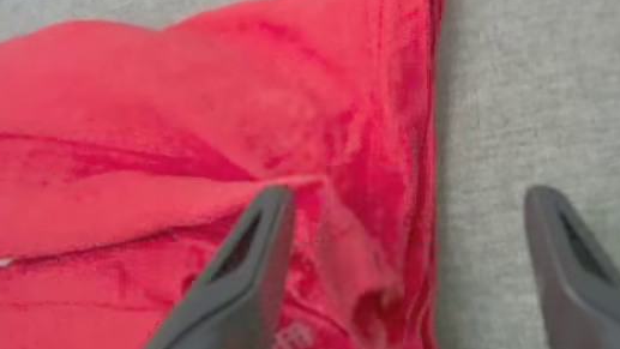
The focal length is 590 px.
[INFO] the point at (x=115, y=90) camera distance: 0.172 metres
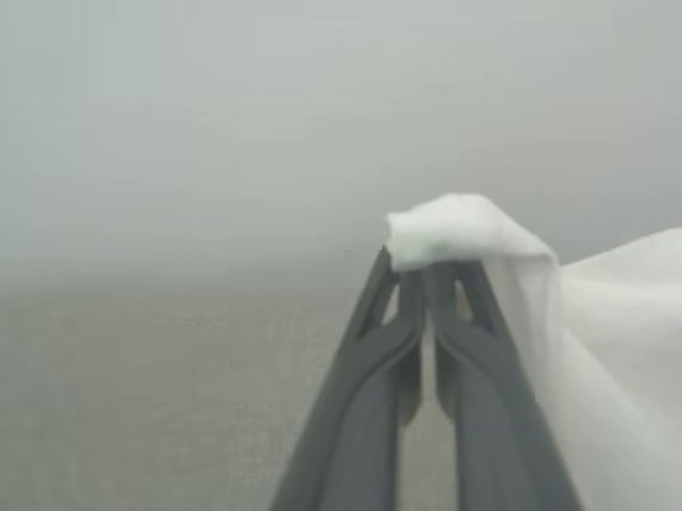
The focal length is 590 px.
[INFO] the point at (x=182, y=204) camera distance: 0.610 metres
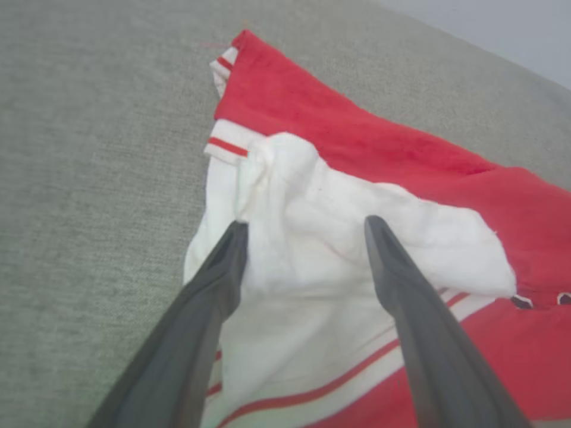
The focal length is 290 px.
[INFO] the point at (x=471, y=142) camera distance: 0.213 metres
